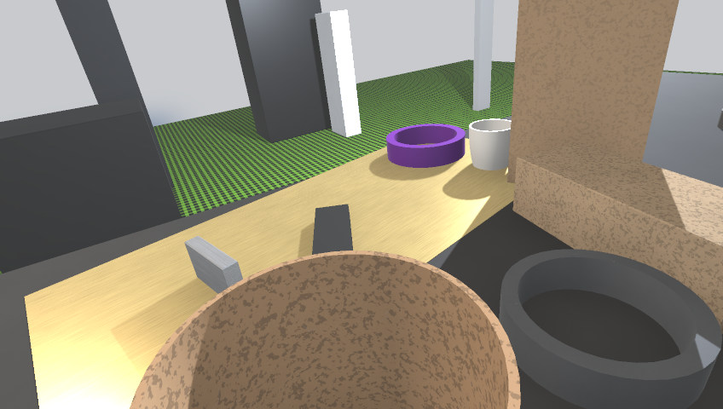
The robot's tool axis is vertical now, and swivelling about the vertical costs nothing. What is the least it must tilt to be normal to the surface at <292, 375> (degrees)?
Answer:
87
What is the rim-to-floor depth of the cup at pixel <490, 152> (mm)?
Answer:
40
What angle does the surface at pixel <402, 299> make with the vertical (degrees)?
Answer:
3
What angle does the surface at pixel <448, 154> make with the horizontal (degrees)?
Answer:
90
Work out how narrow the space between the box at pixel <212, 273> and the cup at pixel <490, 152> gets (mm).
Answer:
272
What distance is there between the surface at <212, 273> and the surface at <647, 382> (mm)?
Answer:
240
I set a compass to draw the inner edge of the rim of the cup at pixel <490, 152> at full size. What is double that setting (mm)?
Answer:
43
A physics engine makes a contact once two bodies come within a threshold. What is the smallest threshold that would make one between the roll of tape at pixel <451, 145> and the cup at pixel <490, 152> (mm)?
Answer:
14
